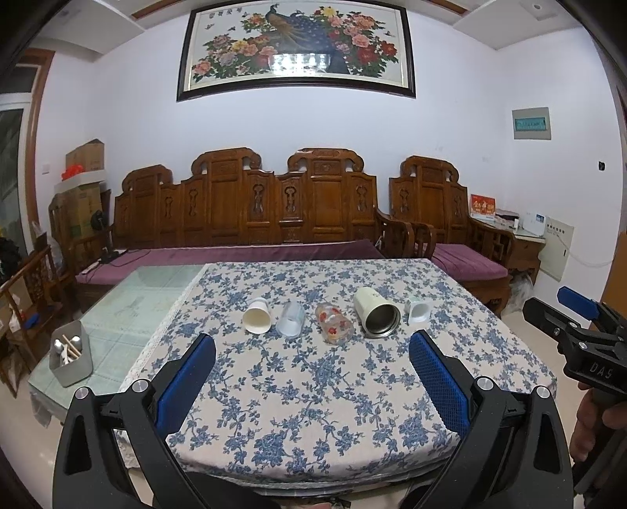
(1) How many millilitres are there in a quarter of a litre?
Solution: There are 250 millilitres in a quarter of a litre.
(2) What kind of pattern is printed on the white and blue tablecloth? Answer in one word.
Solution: Floral
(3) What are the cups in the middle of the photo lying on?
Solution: A table covered with a cloth
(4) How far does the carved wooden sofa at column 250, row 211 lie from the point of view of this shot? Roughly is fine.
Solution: roughly 5 feet
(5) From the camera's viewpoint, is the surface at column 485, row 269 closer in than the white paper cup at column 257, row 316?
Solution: no
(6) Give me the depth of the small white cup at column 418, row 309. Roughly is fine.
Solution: roughly 2 feet
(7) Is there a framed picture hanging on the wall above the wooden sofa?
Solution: Yes, a framed picture hangs on the wall above the sofa.
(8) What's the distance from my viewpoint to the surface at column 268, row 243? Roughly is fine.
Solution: roughly 5 feet
